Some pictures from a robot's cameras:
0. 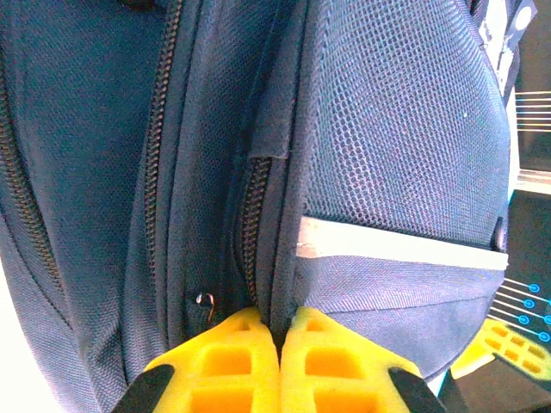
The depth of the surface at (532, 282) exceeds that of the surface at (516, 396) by 19.2 inches.
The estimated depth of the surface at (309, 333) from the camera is 3.0 inches.
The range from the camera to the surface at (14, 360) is 5.4 inches.
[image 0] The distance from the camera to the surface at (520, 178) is 31.4 inches.
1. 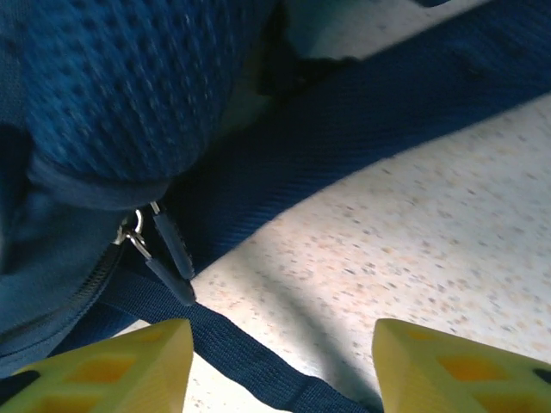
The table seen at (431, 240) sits 6.4 inches from the camera.
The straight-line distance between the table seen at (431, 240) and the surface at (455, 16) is 4.3 inches.
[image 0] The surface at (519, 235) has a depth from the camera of 30.3 inches.
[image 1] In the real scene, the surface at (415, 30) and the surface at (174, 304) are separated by 7.6 inches, point to point.
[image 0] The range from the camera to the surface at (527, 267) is 28.9 inches.
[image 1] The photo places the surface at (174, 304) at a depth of 7.3 inches.
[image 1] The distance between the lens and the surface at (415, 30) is 6.7 inches.
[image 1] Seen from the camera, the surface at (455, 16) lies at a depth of 6.3 inches.
